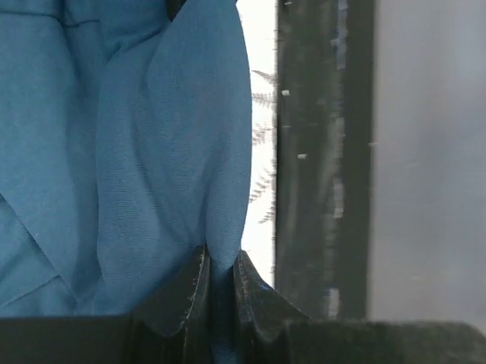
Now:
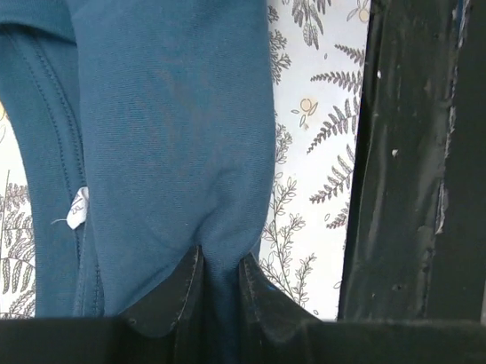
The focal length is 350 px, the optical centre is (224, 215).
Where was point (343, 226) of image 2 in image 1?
[271, 221]
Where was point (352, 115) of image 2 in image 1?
[270, 129]
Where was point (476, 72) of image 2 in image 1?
[352, 89]
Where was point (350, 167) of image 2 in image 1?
[273, 172]
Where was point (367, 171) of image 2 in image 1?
[283, 174]
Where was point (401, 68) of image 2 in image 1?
[301, 87]
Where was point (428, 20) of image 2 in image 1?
[317, 48]
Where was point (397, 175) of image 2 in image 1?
[305, 174]
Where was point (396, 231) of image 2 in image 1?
[308, 220]
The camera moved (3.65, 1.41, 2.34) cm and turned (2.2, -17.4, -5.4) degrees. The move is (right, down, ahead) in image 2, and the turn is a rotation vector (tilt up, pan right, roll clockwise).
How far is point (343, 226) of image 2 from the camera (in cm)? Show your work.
Same point in image 1: (271, 221)
Lens distortion: small
With the camera's turn undone = (271, 221) rotated by (-2.2, 17.4, 5.4) degrees = (386, 246)
Parallax in x = 386 - 343 = 43 px
Pixels from centre = 386 - 224 = 162 px
Depth = (focal length · move right - pixels from centre · move ahead) / parallax = (350 · 3.65 - 162 · 2.34) / 43 = (1277.5 - 379.08) / 43 = 898.42 / 43 = 20.9 cm
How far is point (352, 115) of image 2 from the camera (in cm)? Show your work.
Same point in image 1: (270, 129)
Lens distortion: small
With the camera's turn undone = (270, 129) rotated by (-2.2, 17.4, 5.4) degrees = (394, 146)
Parallax in x = 394 - 352 = 42 px
Pixels from centre = 394 - 224 = 170 px
Depth = (focal length · move right - pixels from centre · move ahead) / parallax = (350 · 3.65 - 170 · 2.34) / 42 = (1277.5 - 397.8) / 42 = 879.7 / 42 = 20.9 cm
